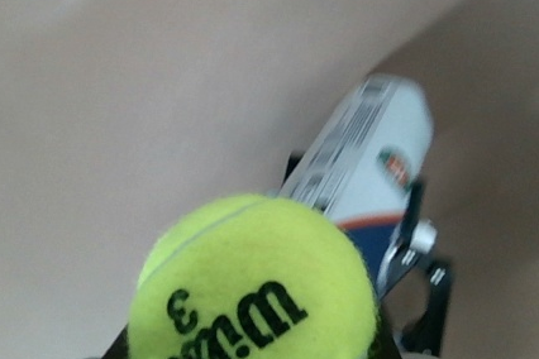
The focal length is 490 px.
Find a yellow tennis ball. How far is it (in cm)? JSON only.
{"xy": [253, 319], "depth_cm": 11.3}
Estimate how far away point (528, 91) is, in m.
0.347
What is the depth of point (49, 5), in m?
0.439
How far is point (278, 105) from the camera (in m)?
0.414
